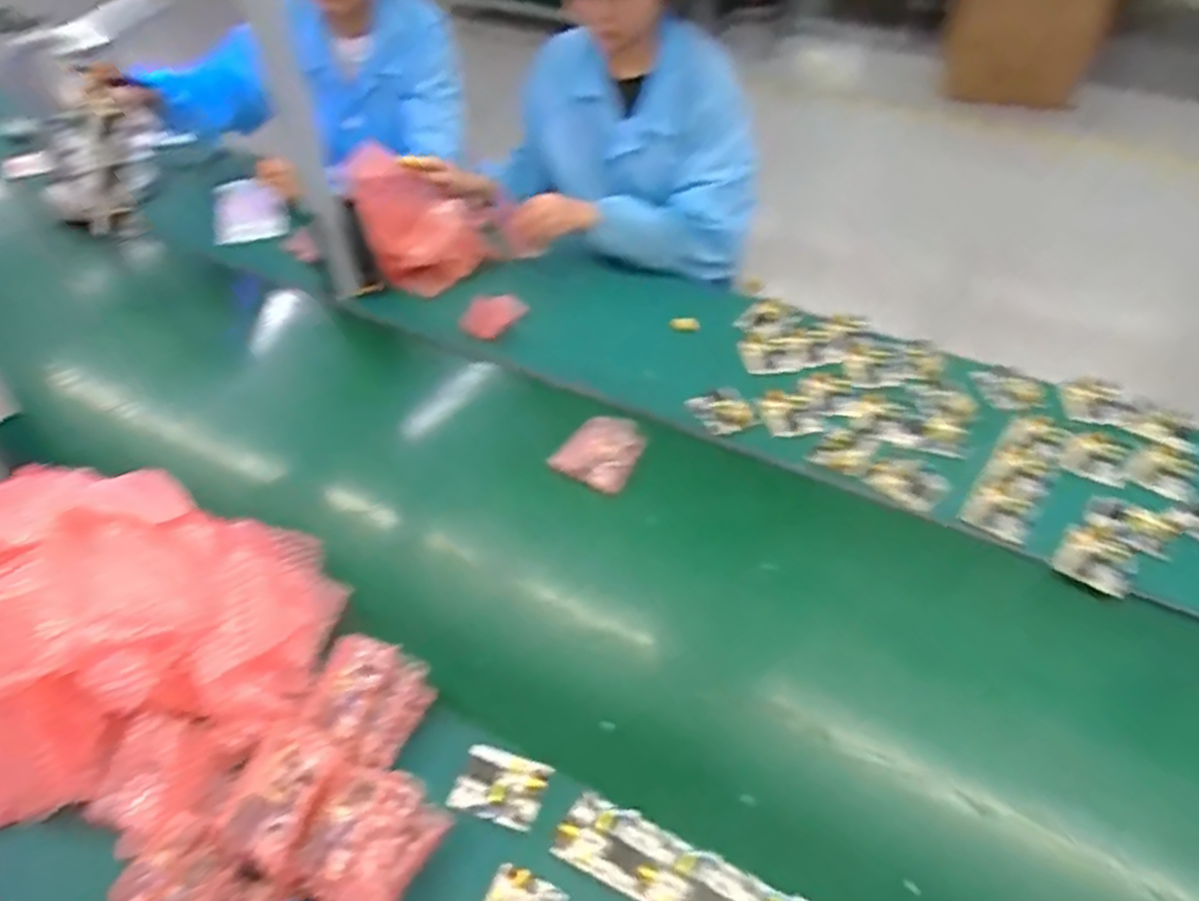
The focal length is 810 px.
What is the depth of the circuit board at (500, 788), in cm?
78.6
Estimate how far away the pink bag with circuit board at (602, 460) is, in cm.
110.5
